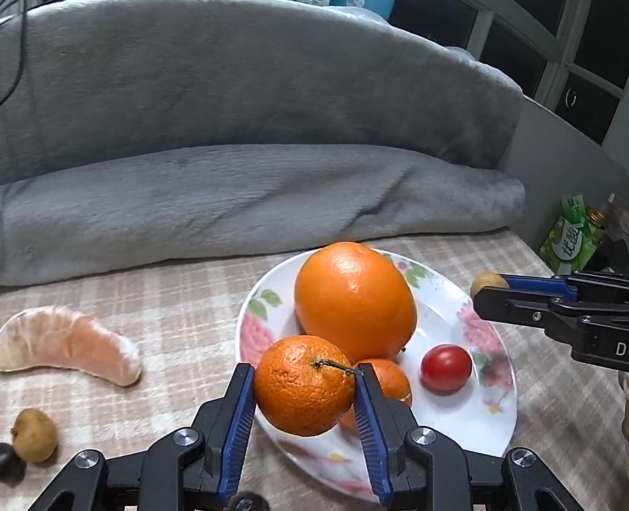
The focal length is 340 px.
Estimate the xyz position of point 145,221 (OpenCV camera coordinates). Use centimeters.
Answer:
(-11.7, -2.6, 21.4)

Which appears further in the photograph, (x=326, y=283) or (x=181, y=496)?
(x=326, y=283)

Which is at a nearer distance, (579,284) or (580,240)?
(579,284)

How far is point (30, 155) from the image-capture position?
0.18m

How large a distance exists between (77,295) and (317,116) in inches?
9.60

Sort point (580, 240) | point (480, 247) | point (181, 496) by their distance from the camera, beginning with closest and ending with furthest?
point (181, 496) → point (480, 247) → point (580, 240)

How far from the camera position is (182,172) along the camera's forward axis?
0.23 metres

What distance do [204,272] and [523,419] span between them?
269mm

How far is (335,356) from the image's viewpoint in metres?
0.11

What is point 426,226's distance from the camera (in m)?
0.35

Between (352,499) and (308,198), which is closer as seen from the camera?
(352,499)

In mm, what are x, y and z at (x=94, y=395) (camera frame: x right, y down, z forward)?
(-126, 78, 151)

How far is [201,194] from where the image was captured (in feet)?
0.78

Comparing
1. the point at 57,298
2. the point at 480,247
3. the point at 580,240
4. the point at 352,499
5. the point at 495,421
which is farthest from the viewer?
the point at 580,240

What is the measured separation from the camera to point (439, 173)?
0.34 metres

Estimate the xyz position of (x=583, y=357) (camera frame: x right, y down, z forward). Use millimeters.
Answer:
(124, 43, 113)

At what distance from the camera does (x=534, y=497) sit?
0.160ft

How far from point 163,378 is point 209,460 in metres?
0.12

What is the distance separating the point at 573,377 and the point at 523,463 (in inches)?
10.58

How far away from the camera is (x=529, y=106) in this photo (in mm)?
381

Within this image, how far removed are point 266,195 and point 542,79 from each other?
1980 mm

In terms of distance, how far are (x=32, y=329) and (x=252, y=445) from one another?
150 mm

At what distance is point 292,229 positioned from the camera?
0.913ft
